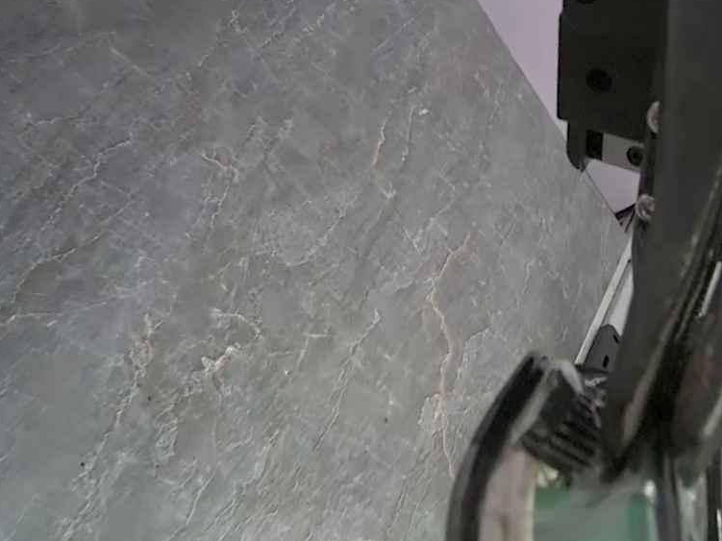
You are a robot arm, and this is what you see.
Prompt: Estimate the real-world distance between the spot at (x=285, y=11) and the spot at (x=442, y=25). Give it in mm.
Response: 175 millimetres or so.

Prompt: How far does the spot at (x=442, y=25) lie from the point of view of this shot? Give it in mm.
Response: Approximately 599 millimetres.

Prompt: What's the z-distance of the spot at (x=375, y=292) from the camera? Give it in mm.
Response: 442 millimetres, roughly.

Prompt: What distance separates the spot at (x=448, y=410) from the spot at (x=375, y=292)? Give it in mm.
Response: 89 millimetres

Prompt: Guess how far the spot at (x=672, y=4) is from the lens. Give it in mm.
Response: It's about 83 millimetres away.

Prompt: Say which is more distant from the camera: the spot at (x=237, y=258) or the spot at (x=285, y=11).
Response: That's the spot at (x=285, y=11).

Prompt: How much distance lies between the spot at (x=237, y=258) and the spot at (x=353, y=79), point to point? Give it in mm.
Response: They're about 175 millimetres apart.

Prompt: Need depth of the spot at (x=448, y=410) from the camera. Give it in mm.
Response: That's 441 millimetres.

